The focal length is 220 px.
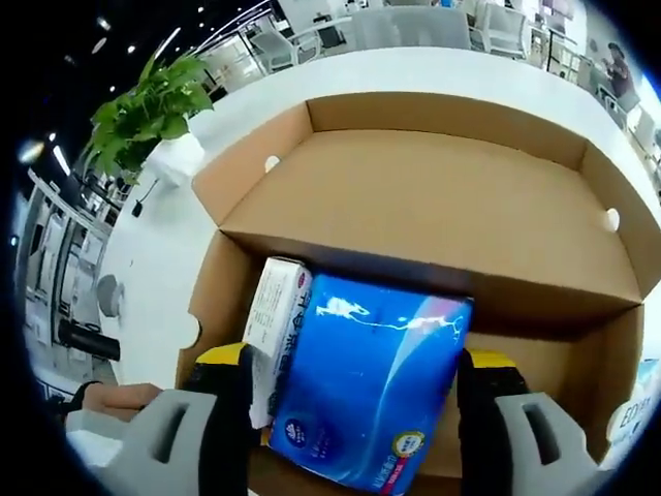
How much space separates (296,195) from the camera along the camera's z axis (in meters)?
0.13

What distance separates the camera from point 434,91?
277 millimetres

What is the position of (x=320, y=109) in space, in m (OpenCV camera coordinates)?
(-0.025, -0.146, 0.185)

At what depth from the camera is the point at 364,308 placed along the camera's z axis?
115 mm

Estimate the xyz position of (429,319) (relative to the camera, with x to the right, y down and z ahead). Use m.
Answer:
(0.043, 0.034, 0.102)

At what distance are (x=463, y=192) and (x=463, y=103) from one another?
10.2 cm

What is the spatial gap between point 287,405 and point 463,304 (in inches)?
4.59

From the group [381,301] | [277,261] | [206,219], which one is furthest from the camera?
[206,219]

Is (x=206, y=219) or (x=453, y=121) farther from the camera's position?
(x=206, y=219)

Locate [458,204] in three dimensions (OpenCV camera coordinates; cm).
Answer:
(6.0, -2.6, 10.3)

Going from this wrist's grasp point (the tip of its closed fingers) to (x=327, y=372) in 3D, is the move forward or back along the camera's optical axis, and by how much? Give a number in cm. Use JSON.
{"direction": "back", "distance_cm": 2.3}

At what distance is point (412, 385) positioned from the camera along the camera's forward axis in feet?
0.29

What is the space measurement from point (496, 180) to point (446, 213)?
0.06 meters

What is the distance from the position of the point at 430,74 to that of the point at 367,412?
51.9 cm

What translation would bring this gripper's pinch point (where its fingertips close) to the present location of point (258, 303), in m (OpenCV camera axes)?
(-0.067, -0.023, 0.001)

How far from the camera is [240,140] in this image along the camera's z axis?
132 millimetres

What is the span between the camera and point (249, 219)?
0.13 meters

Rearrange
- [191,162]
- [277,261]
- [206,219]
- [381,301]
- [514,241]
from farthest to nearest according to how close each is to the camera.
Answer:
1. [191,162]
2. [206,219]
3. [277,261]
4. [381,301]
5. [514,241]

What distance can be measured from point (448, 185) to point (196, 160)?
22.31 inches

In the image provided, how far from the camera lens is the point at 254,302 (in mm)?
130

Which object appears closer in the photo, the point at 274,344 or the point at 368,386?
the point at 368,386

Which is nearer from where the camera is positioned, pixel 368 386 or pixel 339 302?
pixel 368 386

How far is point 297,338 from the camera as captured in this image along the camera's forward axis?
12.2 centimetres

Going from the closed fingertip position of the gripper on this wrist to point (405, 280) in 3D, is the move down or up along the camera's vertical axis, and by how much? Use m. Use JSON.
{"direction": "up", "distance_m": 0.041}

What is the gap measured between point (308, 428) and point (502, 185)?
18.8 centimetres

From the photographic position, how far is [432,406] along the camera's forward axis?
8.4 cm

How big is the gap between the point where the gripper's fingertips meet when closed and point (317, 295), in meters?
0.04
